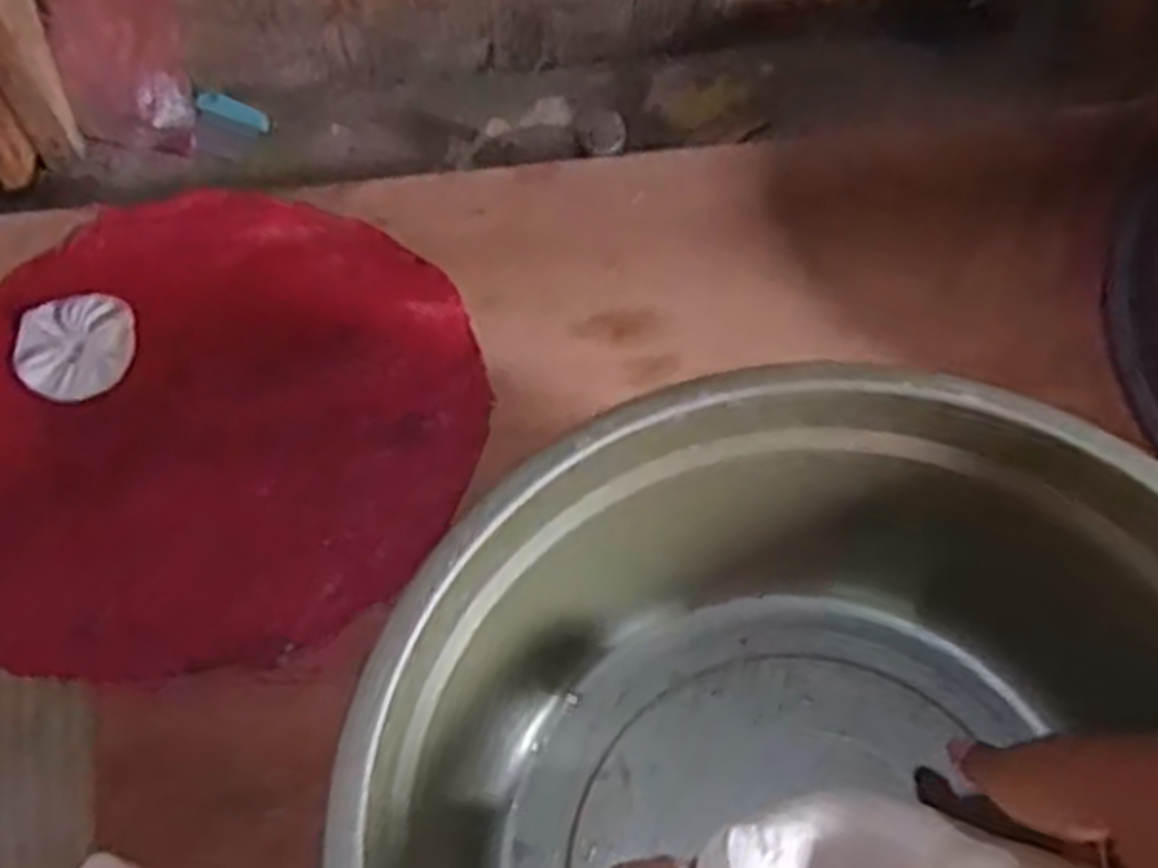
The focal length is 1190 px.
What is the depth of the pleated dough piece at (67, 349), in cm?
75.8
